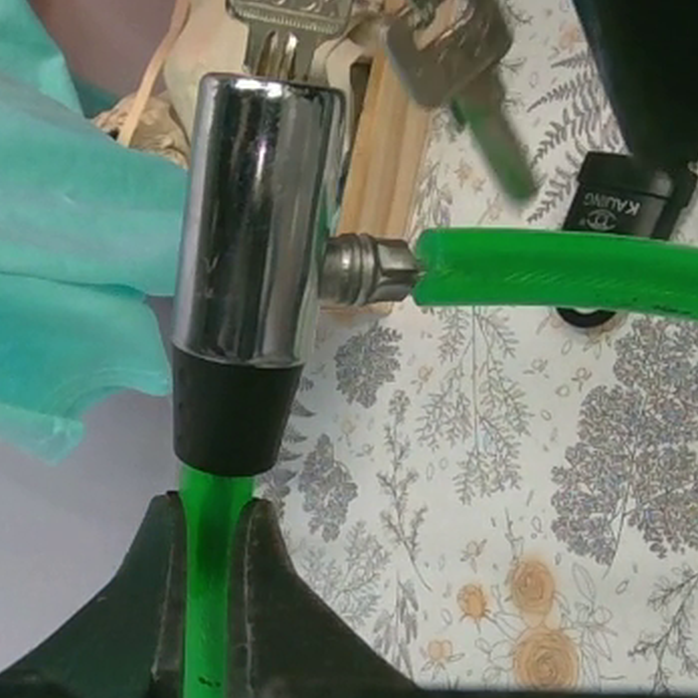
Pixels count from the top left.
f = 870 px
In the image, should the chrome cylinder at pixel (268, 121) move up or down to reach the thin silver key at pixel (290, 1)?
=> Up
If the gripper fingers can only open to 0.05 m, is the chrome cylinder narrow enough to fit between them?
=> Yep
